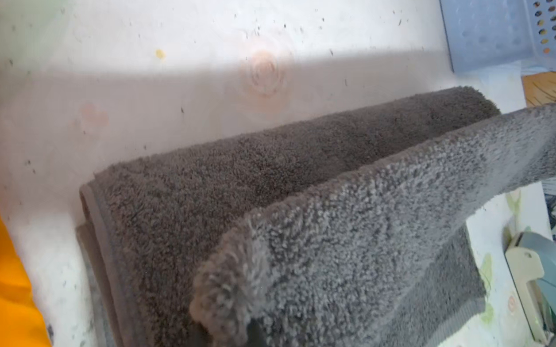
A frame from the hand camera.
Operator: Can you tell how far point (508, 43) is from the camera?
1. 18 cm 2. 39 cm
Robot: 2.
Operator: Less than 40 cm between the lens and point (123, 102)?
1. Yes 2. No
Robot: 1.
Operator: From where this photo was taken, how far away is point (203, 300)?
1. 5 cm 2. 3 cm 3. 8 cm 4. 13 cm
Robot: 3.
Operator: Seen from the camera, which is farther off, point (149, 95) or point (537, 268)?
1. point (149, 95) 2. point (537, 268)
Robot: 2.
